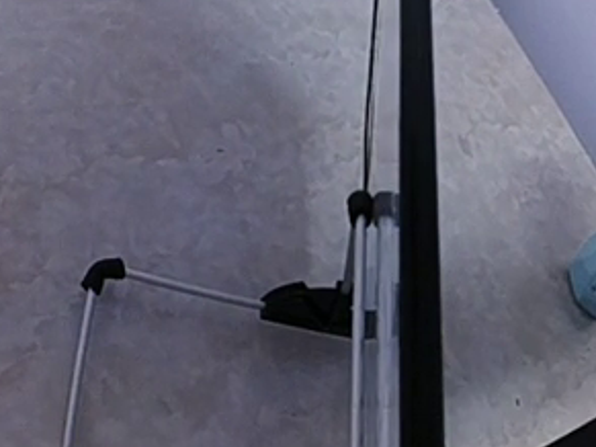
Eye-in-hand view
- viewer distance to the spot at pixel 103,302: 38.1 cm
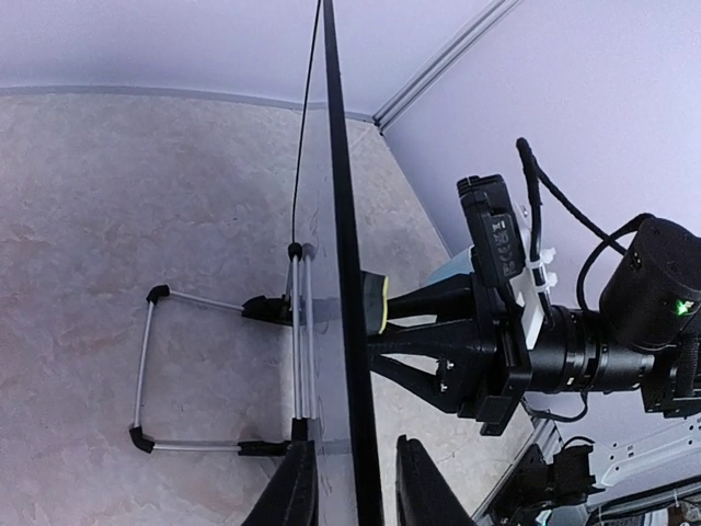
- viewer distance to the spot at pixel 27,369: 23.3 cm
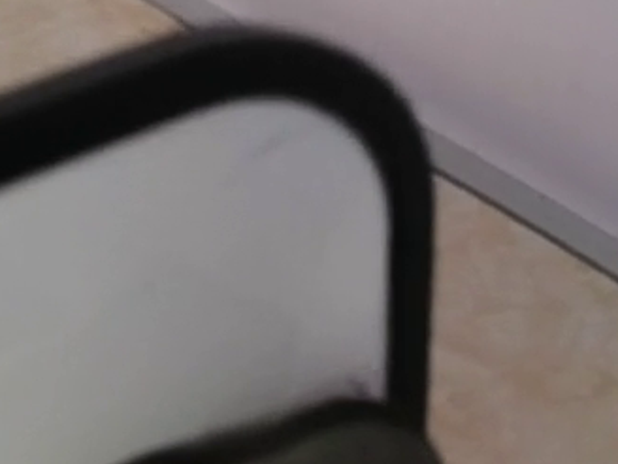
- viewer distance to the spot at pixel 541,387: 40.6 cm
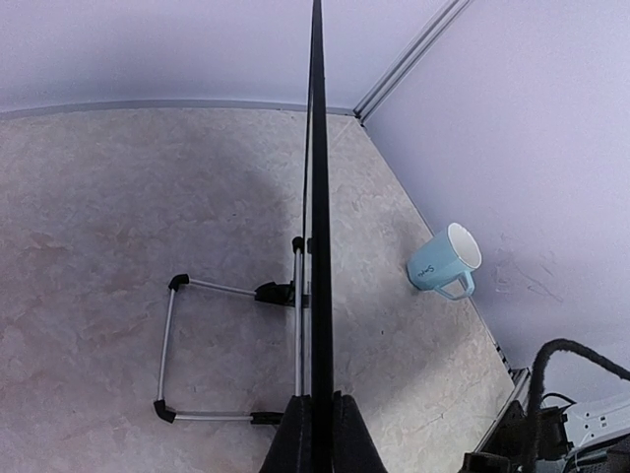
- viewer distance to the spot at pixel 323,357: 9.0 cm
